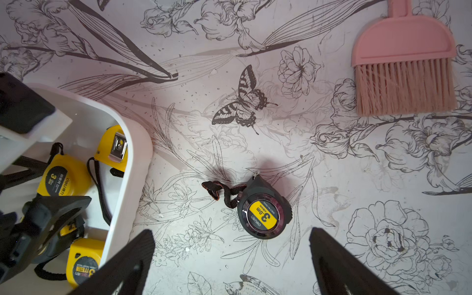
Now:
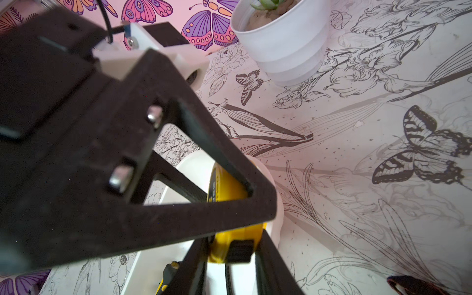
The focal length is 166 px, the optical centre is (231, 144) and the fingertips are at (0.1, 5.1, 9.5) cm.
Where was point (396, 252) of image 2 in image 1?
[213, 167]
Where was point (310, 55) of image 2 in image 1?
out of view
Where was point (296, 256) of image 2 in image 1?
[155, 176]
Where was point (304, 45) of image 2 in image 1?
out of view
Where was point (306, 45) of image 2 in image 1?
out of view
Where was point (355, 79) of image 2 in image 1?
[221, 21]
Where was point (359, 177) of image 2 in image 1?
[205, 119]
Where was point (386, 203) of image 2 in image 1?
[215, 138]
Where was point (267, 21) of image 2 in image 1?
out of view
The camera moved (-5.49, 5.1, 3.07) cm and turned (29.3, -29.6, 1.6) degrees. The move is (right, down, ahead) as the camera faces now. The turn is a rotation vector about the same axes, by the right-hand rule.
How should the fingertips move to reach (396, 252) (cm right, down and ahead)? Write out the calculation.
Same point in image 1: (213, 167)
Lens distortion: small
Corrected for the turn = (213, 167) rotated by (-29.3, 29.6, -1.6) degrees = (315, 280)
Disparity in x = 315 - 396 = -81 px
Pixels from centre = 315 - 231 = 84 px
Depth = (focal length * move right - pixels from centre * move ahead) / disparity = (166 * (-5.49) - 84 * 3.07) / (-81) = (-911.34 - 257.88) / (-81) = -1169.22 / (-81) = 14.4 cm
Right of the camera ≈ 14.3 cm
Down from the camera ≈ 8.8 cm
From the fingertips = (right, down, depth) - fingertips = (14.3, 8.8, 14.4) - (0.1, 5.1, 9.5) = (14.2, 3.7, 4.9) cm
If I closed now, would that point be between the fingertips? no
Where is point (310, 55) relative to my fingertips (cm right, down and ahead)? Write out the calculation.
Same point in image 1: out of view, so can't triangulate
Estimated depth ≈ 22.6 cm
Right of the camera ≈ 10.8 cm
Down from the camera ≈ -11.3 cm
From the fingertips = (right, down, depth) - fingertips = (10.8, -11.3, 22.6) - (0.1, 5.1, 9.5) = (10.7, -16.4, 13.1) cm
If I closed now, would that point be between the fingertips? no
